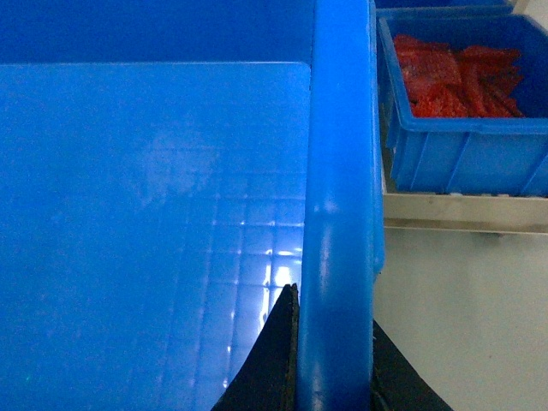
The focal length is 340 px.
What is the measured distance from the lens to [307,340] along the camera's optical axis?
0.07 meters

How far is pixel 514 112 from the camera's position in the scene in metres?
0.74

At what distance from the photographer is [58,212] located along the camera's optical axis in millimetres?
272

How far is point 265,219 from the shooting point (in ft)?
0.85

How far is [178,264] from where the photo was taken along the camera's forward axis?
232mm

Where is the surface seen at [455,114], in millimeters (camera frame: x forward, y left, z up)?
(728, -378, 210)

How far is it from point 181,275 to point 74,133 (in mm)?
170

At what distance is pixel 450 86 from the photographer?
0.78m

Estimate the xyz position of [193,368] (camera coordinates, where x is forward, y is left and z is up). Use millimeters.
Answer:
(219, 56, -101)

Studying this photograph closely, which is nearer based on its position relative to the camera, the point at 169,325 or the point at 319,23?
the point at 319,23

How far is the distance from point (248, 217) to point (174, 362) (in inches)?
4.37

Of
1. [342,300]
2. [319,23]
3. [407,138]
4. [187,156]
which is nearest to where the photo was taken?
[342,300]

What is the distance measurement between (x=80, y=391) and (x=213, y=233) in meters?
0.13

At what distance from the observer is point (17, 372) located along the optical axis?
9.20 inches

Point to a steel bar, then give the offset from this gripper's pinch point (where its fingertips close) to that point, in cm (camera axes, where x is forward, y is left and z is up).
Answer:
(462, 224), offset (63.7, -38.9, -0.5)

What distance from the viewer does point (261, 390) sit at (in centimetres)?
6.4

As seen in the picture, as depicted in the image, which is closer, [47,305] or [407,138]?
[47,305]

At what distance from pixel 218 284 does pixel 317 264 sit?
174mm
